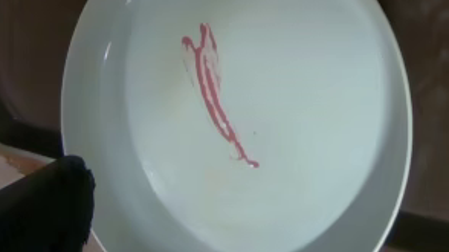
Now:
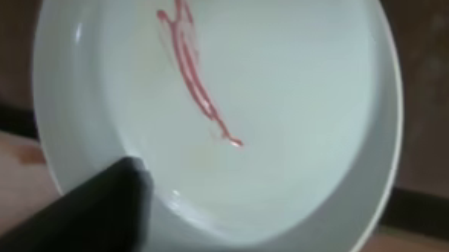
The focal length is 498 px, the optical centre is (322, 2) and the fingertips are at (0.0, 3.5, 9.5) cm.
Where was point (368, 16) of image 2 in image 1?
[381, 45]
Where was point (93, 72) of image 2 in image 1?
[118, 94]
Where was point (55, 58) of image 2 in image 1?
[82, 80]
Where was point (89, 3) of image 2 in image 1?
[118, 29]
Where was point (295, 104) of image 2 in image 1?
[310, 128]
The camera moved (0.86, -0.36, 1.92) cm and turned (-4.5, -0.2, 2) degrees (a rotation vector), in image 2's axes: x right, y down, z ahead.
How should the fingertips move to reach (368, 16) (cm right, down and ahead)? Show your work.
Same point in image 1: (381, 45)
Lens distortion: small
With the camera's turn undone = (381, 45) rotated by (4.5, 0.2, -2) degrees = (383, 4)
Parallax in x = 383 − 368 = 15 px
Pixels from centre = 383 − 322 = 61 px
Depth = (focal length × move right − pixels from centre × move ahead) ÷ parallax = (498 × 0.86 − 61 × 1.92) ÷ 15 = (428.28 − 117.12) ÷ 15 = 311.16 ÷ 15 = 20.7 cm
Right of the camera = (x − centre x) × depth ÷ focal length = (368 − 322) × 20.7 ÷ 498 = 1.9 cm
Down from the camera = (y − centre y) × depth ÷ focal length = (16 − 2) × 20.7 ÷ 498 = 0.6 cm
Offset = (right, down, depth) − fingertips = (1.9, 0.6, 20.7) − (0.0, 3.5, 9.5) = (1.9, -2.9, 11.2) cm
Would closing now pinch that exact spot? no
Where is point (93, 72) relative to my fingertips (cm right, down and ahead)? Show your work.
Same point in image 1: (118, 94)
Lens distortion: small
With the camera's turn undone = (118, 94) rotated by (4.5, 0.2, -2) degrees = (125, 61)
Parallax in x = 125 − 93 = 32 px
Pixels from centre = 125 − 322 = -197 px
Depth = (focal length × move right − pixels from centre × move ahead) ÷ parallax = (498 × 0.86 − (-197) × 1.92) ÷ 32 = (428.28 − (-378.24)) ÷ 32 = 806.52 ÷ 32 = 25.2 cm
Right of the camera = (x − centre x) × depth ÷ focal length = (93 − 322) × 25.2 ÷ 498 = -11.6 cm
Down from the camera = (y − centre y) × depth ÷ focal length = (72 − 2) × 25.2 ÷ 498 = 3.5 cm
Offset = (right, down, depth) − fingertips = (-11.6, 3.5, 25.2) − (0.0, 3.5, 9.5) = (-11.6, 0.0, 15.7) cm
Would closing now pinch that exact spot? no
